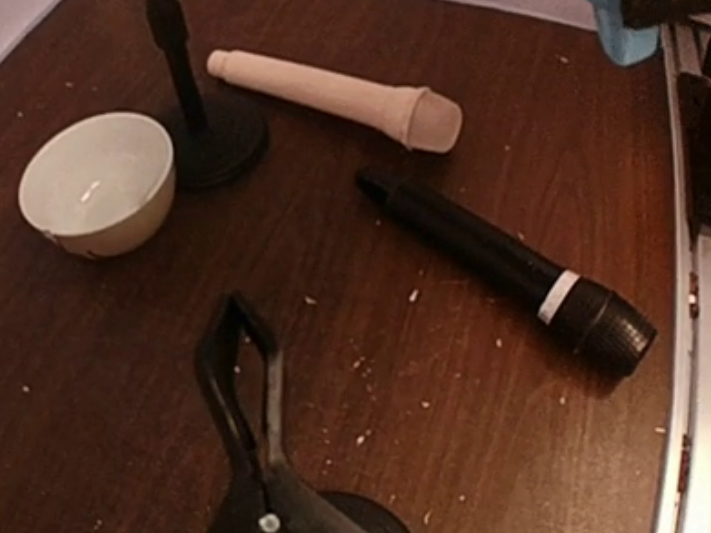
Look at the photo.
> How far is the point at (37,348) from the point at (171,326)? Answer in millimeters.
103
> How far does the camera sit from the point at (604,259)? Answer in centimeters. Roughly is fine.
42
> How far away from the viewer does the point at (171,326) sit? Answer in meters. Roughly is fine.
0.40
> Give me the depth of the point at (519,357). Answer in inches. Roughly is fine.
15
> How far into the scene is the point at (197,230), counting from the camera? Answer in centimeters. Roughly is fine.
44
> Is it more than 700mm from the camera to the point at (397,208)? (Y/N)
N
